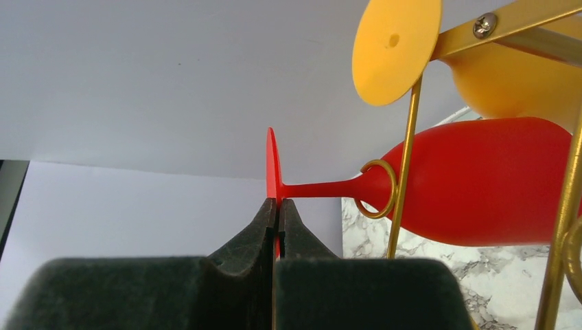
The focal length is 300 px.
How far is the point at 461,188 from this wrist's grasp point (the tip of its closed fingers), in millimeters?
99

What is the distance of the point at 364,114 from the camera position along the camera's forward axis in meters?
0.58

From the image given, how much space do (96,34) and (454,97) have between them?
55.9 centimetres

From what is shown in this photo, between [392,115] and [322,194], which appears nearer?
[322,194]

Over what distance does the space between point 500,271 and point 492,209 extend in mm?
369

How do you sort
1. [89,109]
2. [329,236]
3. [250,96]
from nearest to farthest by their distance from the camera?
[250,96], [89,109], [329,236]

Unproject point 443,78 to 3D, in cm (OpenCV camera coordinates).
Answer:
(24.1, -14.1, 47.1)

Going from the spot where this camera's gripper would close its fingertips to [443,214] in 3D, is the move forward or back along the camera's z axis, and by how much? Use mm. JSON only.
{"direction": "forward", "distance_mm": 19}

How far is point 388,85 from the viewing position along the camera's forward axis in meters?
0.16

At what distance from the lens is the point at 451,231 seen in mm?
172

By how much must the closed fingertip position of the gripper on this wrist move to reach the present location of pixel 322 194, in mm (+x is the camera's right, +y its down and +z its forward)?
(22, -4, 15)

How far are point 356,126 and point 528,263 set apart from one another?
36.3 centimetres

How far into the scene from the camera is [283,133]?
0.66 meters

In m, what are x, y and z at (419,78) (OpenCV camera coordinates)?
(0.061, -0.042, 0.141)

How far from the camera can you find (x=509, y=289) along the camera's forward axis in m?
0.42

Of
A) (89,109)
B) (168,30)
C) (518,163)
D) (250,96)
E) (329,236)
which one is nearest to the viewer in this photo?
(518,163)

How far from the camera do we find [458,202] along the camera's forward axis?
6.46 inches

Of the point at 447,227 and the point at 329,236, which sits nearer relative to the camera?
the point at 447,227

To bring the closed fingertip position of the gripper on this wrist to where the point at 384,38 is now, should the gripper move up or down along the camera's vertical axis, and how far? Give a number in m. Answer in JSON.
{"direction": "up", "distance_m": 0.091}

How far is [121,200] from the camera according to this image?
0.87 metres

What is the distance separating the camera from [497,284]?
441 mm

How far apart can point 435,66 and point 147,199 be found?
82.3cm

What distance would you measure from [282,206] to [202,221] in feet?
2.75

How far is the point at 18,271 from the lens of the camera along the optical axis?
2.469 feet

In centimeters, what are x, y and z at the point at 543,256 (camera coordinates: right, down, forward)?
(33.0, 11.8, 38.6)

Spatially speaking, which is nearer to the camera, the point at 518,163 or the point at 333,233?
the point at 518,163

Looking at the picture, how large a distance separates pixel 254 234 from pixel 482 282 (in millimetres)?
511
